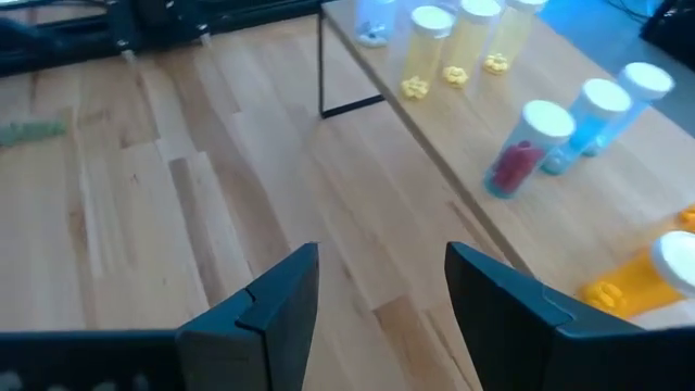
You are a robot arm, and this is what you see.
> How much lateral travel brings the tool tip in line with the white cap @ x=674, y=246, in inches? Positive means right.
4.8
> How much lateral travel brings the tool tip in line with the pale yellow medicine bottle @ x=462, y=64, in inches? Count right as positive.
2.9
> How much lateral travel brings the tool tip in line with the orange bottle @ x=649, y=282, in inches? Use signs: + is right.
4.7
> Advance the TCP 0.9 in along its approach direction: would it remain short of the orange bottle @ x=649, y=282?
yes
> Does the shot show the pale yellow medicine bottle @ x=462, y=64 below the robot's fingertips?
no
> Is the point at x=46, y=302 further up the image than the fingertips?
no
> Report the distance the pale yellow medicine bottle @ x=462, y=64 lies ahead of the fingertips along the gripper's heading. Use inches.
7.8
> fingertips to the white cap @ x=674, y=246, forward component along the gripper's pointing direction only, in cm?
3.2
